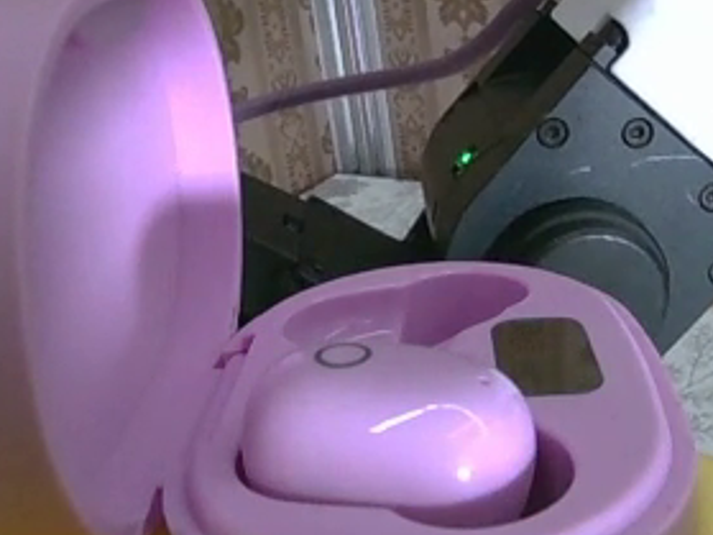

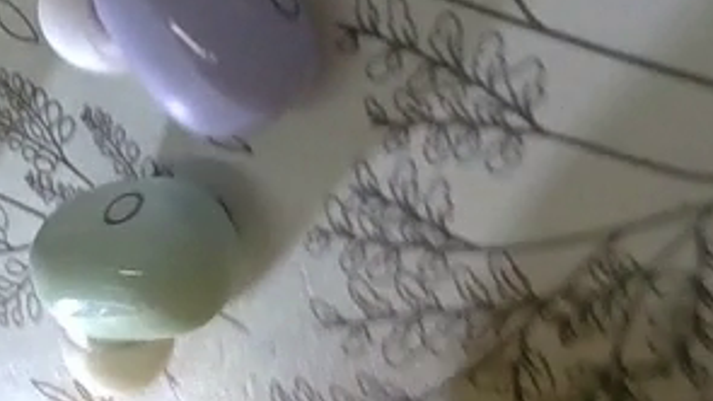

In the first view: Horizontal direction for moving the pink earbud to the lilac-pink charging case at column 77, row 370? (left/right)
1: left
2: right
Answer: 1
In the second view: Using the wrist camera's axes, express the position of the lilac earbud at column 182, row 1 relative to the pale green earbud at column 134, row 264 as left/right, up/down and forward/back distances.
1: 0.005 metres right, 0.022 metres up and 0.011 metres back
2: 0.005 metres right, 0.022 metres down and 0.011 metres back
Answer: 1
